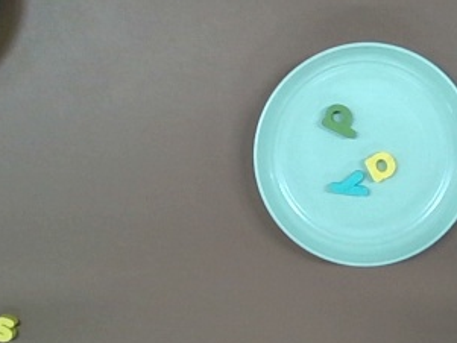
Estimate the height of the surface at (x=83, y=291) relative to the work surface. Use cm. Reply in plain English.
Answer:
Its height is 0.0 centimetres.
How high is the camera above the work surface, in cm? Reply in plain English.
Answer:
The camera is at 54.4 centimetres.
